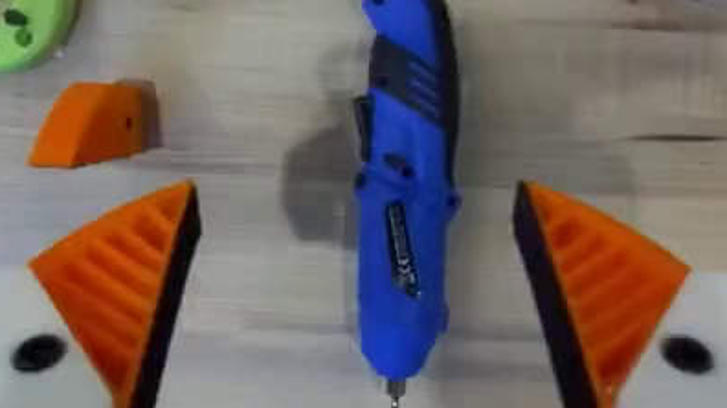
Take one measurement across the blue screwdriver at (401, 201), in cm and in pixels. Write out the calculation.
Real size ≈ 5.3 cm
Edge pixels: (358, 202), (459, 200)
Size in the image = √((459 − 358)² + (202 − 200)²) = 101 px
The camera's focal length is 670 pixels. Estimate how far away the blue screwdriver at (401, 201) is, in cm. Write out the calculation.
Depth = focal length × real size ÷ size in the image = 670 × 5.3 ÷ 101 = 35.2 cm
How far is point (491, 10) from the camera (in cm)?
36.7
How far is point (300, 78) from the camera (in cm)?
37.5
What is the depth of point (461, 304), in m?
0.386
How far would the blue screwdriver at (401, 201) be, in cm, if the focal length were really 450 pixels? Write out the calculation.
Depth = focal length × real size ÷ size in the image = 450 × 5.3 ÷ 101 = 23.6 cm
